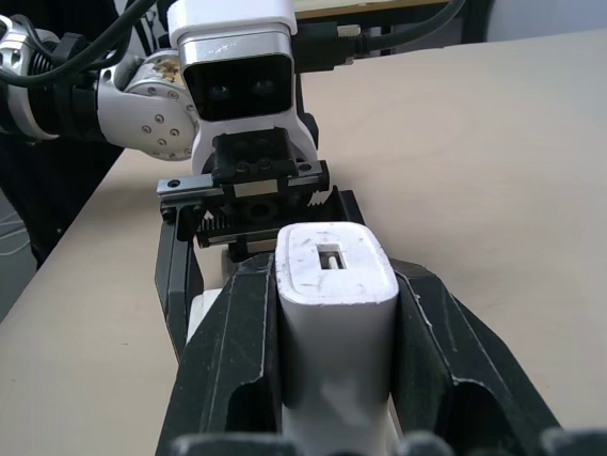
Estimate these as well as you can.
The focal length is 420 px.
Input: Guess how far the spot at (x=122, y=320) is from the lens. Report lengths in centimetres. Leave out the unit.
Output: 19.5
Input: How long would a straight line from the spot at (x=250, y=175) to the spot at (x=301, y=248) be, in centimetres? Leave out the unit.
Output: 8.7
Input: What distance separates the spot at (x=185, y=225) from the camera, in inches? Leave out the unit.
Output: 6.9
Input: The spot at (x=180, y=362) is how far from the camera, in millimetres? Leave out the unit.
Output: 61
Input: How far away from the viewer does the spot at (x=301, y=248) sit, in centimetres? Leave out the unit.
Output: 8.7
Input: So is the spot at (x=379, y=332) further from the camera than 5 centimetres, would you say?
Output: yes
